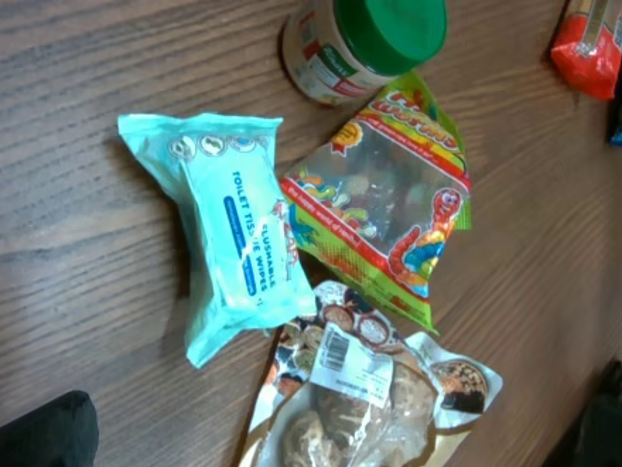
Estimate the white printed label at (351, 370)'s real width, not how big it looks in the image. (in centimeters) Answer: 3.1 centimeters
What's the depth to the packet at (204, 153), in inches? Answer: 8.7 inches
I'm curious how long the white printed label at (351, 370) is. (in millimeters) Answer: 46 millimeters
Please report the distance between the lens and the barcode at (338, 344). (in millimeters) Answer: 282 millimeters
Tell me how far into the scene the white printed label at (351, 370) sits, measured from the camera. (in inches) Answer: 10.8 inches
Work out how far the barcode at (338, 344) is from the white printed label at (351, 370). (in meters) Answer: 0.017 meters
